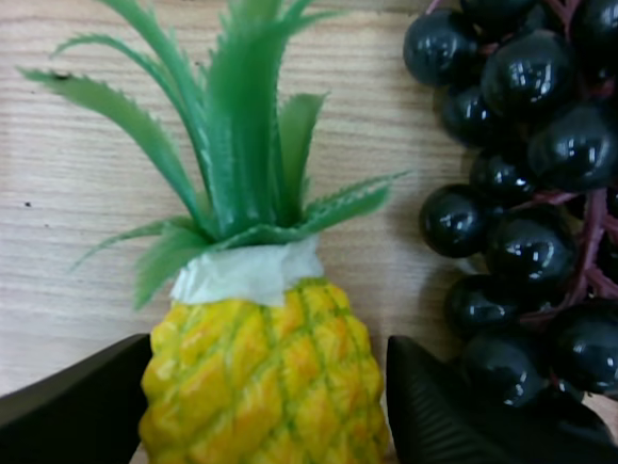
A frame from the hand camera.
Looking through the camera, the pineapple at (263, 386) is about 7.6 centimeters away.
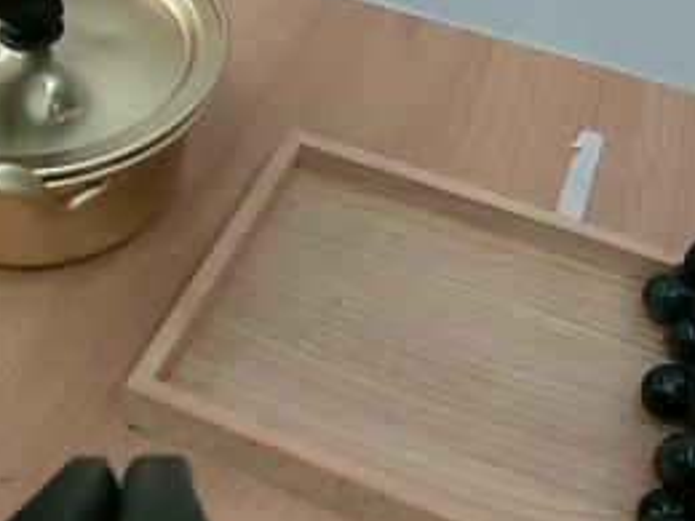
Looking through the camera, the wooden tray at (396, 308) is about 43.1 centimeters away.
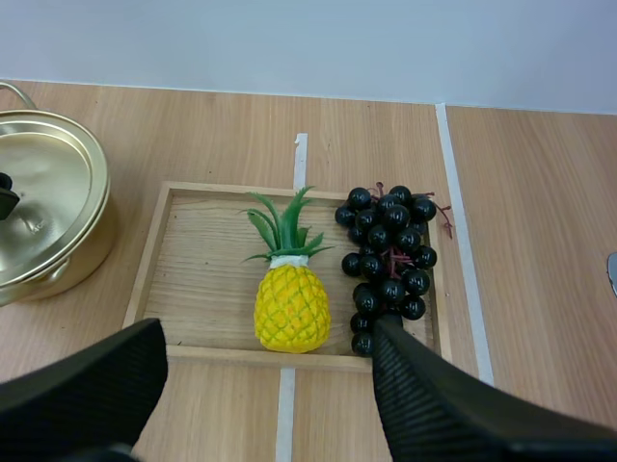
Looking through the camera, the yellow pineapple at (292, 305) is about 26.3 centimeters away.
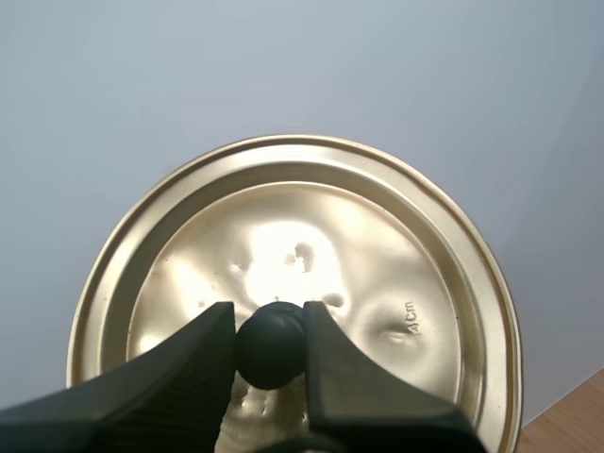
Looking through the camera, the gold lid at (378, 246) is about 14.3 centimeters away.
